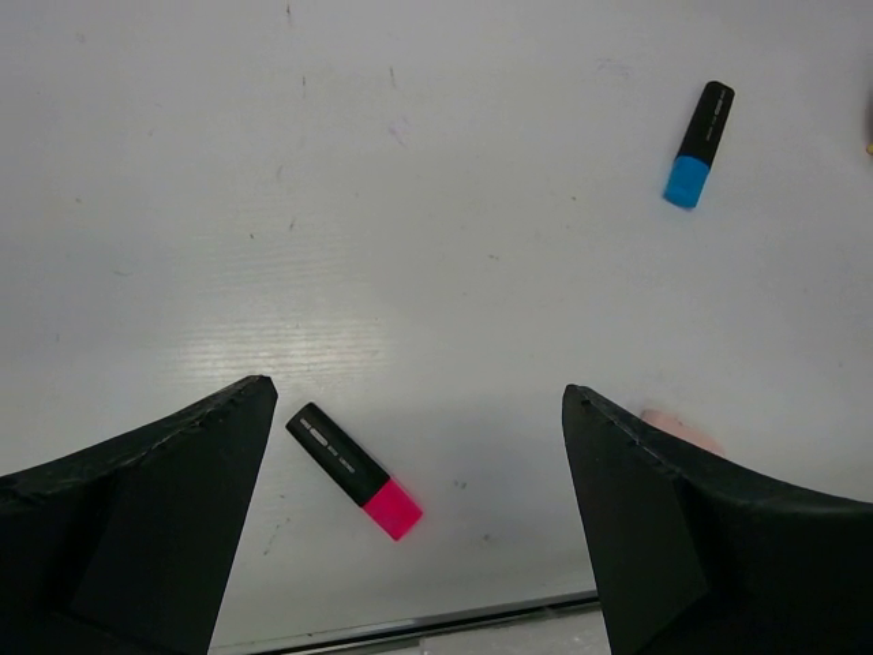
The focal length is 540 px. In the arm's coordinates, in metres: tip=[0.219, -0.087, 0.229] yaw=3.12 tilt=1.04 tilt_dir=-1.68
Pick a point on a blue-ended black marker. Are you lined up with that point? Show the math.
Blue-ended black marker: pixel (692, 164)
Where the gripper would land if lowered vertically: (381, 405)
Gap right in the picture ≈ 0.226 m
Gap up in the picture ≈ 0.179 m
Picture right, in the arm's axes = (cos(yaw), sin(yaw)) = (cos(3.12), sin(3.12)) = (-1.000, 0.022)
Picture up, in the arm's axes = (-sin(yaw), cos(yaw)) = (-0.022, -1.000)
Move = gap right × picture right + gap up × picture up = 0.226 × (-1.000, 0.022) + 0.179 × (-0.022, -1.000) = (-0.230, -0.174) m
Goal = tip + move = (0.219, -0.087) + (-0.230, -0.174) = (-0.011, -0.261) m
Distance to move = √((-0.230)² + (-0.174)²) = 0.288 m
Lined up (within 0.02 m)? 0.288 ≥ 0.02, so no
